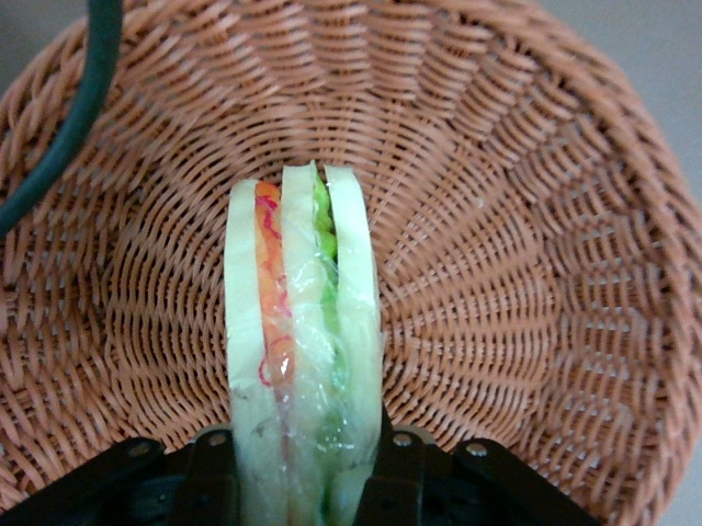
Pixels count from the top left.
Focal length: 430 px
The spot at pixel (x=495, y=446) nearer to the lens than the spot at pixel (x=31, y=467)? Answer: yes
The spot at pixel (x=582, y=488) nearer to the lens than the spot at pixel (x=260, y=454)? Answer: no
The spot at pixel (x=230, y=349) nearer to the lens than the spot at pixel (x=443, y=441)? Answer: yes
depth of the sandwich at (x=302, y=330)
Round it. Answer: 12 cm
Where along the depth axis is the spot at pixel (x=241, y=407), counting from the camera? Round it. Answer: 12 cm
Judging from the image, how far is the spot at pixel (x=230, y=349) from the sandwich at (x=302, y=330)? Round it. Answer: 2 cm
how far apart the spot at pixel (x=241, y=407) and the spot at pixel (x=443, y=441)
Round it. Answer: 12 cm
